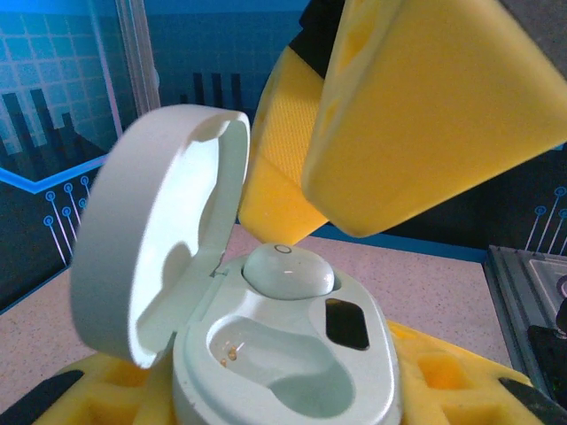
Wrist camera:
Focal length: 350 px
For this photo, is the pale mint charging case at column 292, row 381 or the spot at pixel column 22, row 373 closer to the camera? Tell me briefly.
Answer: It's the pale mint charging case at column 292, row 381.
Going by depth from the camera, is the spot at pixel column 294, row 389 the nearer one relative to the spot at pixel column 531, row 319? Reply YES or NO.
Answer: YES
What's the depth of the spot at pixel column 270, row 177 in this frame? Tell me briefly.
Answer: 9.7 cm from the camera.
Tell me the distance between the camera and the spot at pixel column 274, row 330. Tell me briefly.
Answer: Looks like 7.2 cm.
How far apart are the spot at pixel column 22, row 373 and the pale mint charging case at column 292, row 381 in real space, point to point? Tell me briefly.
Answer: roughly 50.9 cm
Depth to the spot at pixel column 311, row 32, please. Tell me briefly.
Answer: Somewhere near 11.5 cm.
